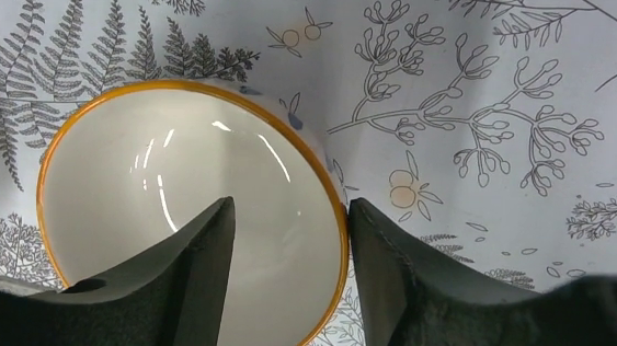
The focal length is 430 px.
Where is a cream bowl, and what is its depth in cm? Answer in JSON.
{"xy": [152, 151], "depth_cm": 17.9}
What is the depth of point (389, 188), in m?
0.18
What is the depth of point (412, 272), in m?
0.08
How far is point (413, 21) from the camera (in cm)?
15.8
